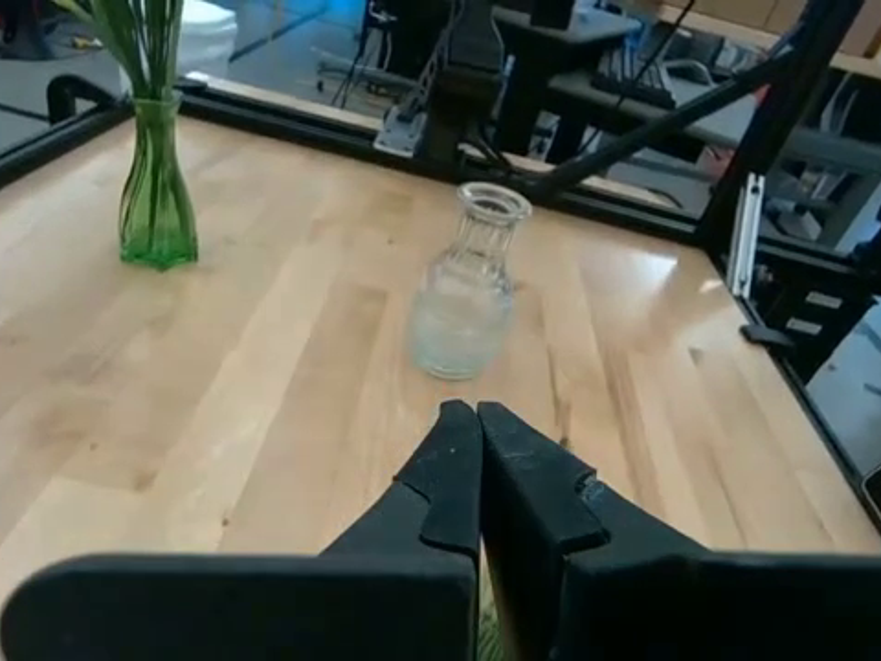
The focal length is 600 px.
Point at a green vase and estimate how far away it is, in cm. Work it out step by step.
Position in the image: (158, 223)
Edges: (151, 99), (160, 269)
Apparent span = √((160 - 151)² + (269 - 99)²) = 170 px
Actual span ≈ 12.7 cm
Depth = focal length · actual span / apparent span = 600 · 12.7 / 170 = 44.8 cm
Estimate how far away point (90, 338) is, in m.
0.389
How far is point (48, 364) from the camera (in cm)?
36.4
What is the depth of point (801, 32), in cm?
61.4
